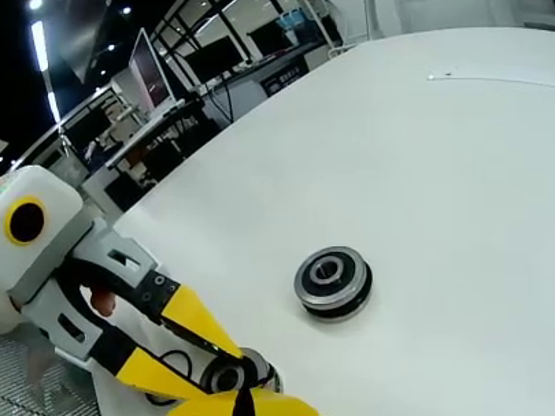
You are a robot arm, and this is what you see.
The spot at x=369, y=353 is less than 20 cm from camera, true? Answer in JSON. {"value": true}
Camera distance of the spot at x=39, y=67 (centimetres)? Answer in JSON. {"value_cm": 262.5}
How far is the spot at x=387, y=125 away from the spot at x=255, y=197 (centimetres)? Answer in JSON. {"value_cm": 17.2}
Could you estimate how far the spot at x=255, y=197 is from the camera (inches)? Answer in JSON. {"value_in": 12.0}
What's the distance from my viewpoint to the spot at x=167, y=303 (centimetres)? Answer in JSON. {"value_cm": 13.4}
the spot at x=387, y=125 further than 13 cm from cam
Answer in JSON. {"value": true}
